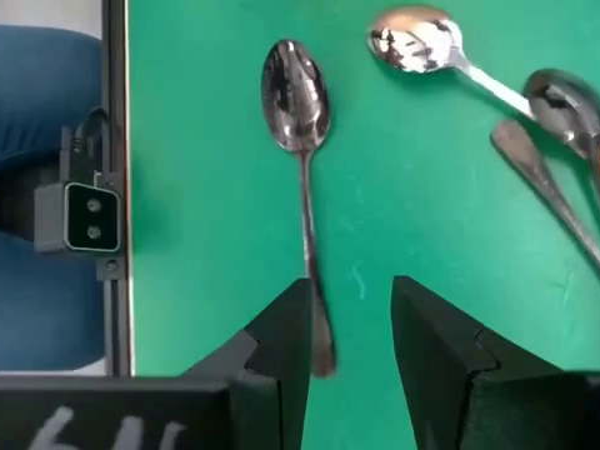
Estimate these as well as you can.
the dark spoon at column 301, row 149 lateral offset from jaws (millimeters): left: 14
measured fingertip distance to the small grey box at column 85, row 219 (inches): 8.6
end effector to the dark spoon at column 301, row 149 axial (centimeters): 16.2
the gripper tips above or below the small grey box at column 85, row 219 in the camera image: below
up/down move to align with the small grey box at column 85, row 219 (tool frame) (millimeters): down: 32
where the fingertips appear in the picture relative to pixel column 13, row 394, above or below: above
